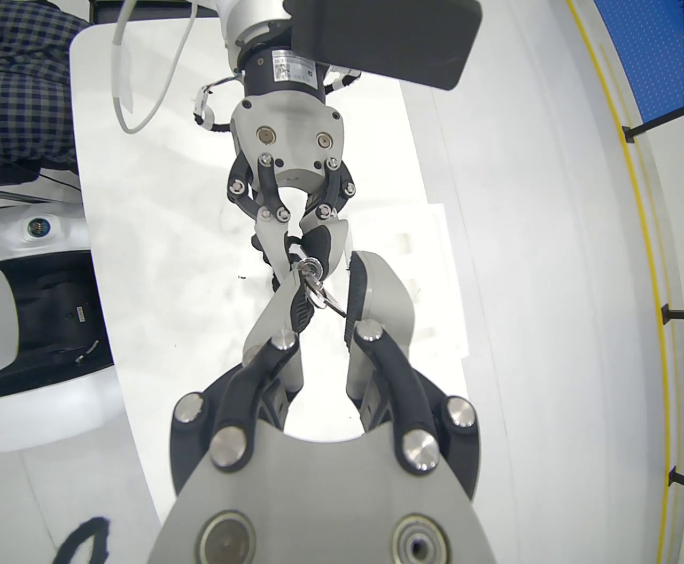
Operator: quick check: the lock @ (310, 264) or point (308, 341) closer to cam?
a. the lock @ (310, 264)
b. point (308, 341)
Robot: a.
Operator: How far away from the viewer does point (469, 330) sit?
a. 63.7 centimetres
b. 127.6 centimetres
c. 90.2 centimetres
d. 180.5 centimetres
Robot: b.
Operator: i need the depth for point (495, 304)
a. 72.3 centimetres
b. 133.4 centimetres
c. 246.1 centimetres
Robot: b.
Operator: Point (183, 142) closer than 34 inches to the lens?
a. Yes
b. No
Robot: a.
